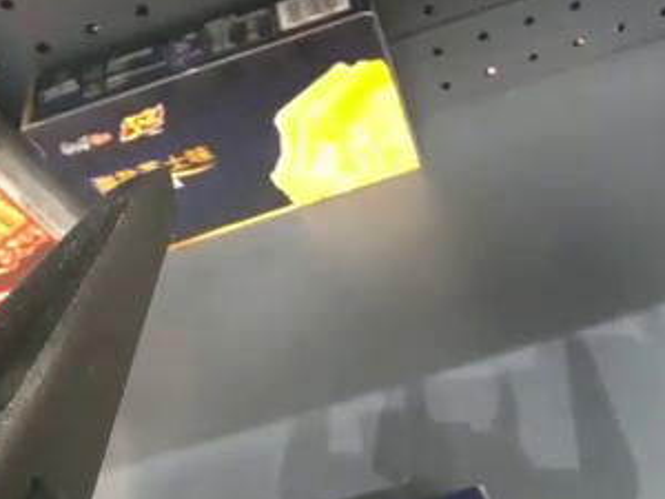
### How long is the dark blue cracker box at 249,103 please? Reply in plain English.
The real-world length of the dark blue cracker box at 249,103 comes to approximately 16.0 cm.

